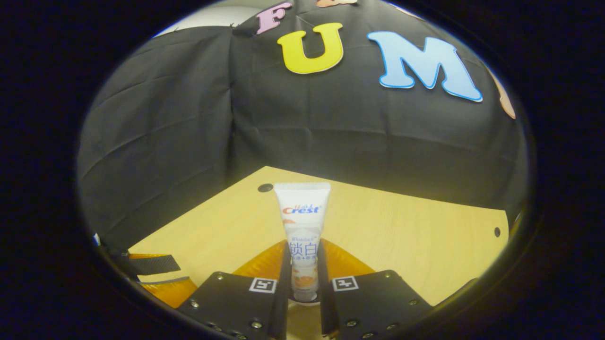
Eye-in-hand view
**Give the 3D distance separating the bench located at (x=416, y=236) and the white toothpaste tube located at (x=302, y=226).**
29.9 cm

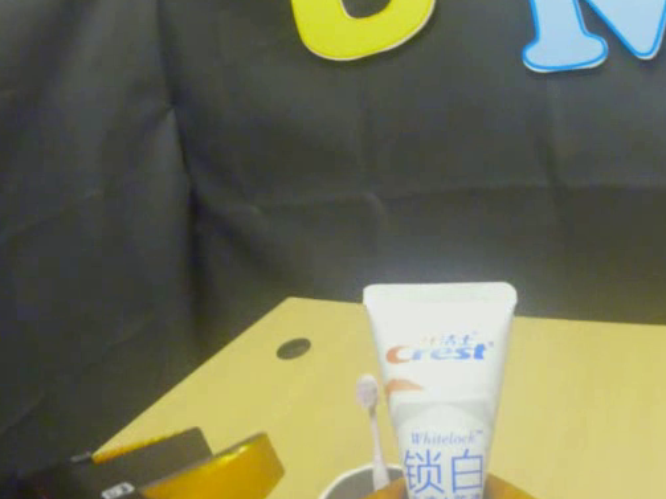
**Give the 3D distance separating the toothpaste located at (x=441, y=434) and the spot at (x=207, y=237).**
96.6 cm

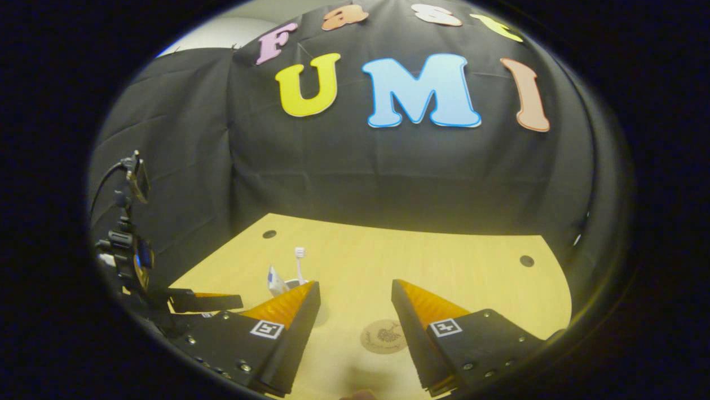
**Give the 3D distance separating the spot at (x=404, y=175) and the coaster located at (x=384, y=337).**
49.6 cm

